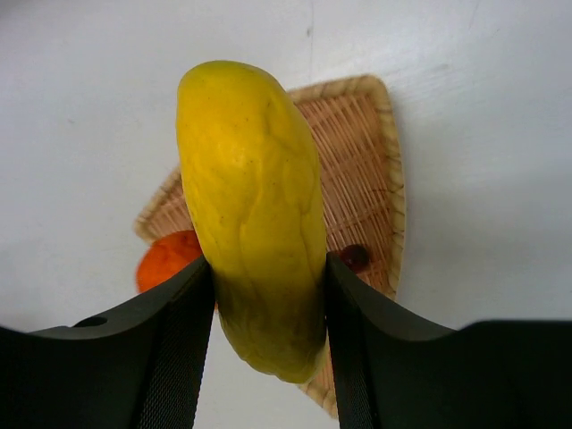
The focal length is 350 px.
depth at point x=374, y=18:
23 centimetres
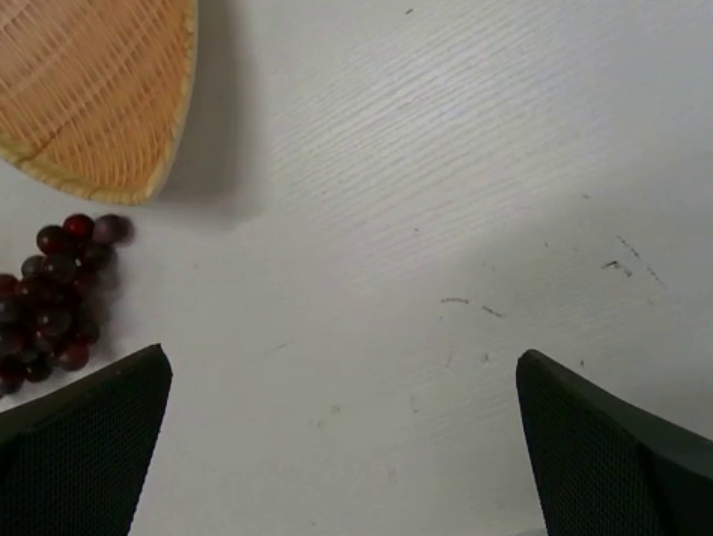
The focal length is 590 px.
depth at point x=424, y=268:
33 centimetres
